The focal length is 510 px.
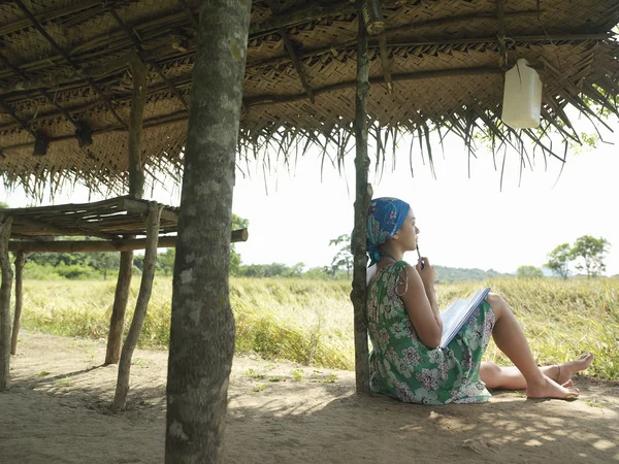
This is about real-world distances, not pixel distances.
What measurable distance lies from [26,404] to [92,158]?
110 inches

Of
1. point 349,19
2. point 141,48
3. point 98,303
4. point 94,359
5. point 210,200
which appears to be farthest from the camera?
point 98,303

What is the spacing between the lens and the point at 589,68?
9.42 feet

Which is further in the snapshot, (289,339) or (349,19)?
(289,339)

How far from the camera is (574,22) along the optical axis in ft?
9.06

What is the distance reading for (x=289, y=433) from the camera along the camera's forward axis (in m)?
2.14

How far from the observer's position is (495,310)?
2.66 m

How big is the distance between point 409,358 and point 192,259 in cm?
154

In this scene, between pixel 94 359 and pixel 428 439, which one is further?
pixel 94 359

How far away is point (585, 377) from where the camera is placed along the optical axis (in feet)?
11.7

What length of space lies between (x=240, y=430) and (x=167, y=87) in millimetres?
2745

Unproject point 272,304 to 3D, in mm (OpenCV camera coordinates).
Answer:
(-540, 1073, 7496)

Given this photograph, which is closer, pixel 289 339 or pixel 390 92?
pixel 390 92

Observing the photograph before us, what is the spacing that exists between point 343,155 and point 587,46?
1.64 m

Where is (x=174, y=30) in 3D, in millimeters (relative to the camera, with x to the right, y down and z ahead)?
(-893, -1338, 3371)

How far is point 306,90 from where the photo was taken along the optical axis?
11.4ft

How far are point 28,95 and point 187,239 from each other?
369 cm

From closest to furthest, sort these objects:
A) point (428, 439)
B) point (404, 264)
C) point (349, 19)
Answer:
point (428, 439), point (404, 264), point (349, 19)

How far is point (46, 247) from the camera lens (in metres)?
4.52

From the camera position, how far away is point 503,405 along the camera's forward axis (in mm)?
2592

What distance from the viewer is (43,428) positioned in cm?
225

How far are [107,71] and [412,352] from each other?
2.93 meters

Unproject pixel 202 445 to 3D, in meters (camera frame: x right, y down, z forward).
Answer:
(-0.28, 0.56, 1.32)
